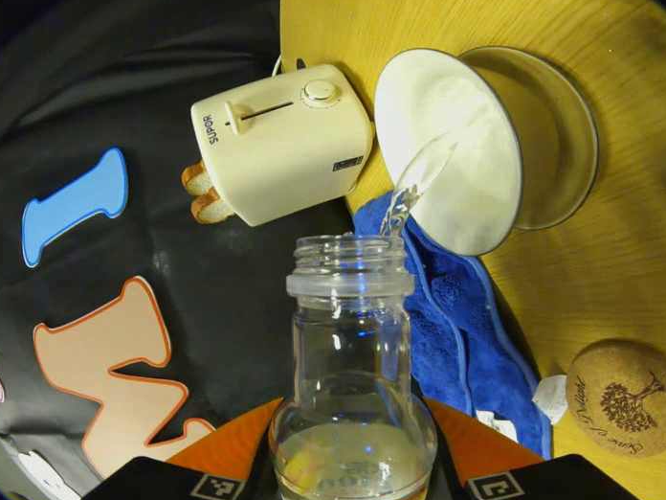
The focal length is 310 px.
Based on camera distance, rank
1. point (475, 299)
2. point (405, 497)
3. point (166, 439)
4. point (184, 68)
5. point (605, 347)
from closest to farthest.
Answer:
1. point (405, 497)
2. point (605, 347)
3. point (475, 299)
4. point (166, 439)
5. point (184, 68)

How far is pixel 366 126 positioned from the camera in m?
0.27

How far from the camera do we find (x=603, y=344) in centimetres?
11.2

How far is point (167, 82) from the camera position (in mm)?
395

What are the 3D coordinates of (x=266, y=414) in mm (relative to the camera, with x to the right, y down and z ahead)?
(-29, 77, 109)

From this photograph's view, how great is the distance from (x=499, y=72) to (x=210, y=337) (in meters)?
0.44

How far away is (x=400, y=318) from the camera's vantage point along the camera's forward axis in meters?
0.09

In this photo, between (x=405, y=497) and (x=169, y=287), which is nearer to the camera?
(x=405, y=497)

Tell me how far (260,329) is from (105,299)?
26.0 centimetres

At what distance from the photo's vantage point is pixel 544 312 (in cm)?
15.8

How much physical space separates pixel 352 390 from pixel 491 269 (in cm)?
16.0

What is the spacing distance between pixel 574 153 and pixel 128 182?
554 mm

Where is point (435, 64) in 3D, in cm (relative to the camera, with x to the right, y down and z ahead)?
(3.4, -7.5, 8.4)

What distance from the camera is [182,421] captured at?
33.7 cm

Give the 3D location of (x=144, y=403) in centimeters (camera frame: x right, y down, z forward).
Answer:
(-28.3, 24.4, 33.3)

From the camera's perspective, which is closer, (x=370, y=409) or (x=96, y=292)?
(x=370, y=409)

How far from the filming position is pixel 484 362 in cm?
21.1

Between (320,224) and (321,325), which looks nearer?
(321,325)

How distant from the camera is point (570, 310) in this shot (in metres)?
0.14

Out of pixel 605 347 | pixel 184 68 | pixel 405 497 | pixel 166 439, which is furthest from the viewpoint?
pixel 184 68

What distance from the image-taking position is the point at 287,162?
25.8 cm

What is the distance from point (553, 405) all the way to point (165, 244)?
510 mm

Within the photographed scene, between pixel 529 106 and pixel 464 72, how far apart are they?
0.173 feet
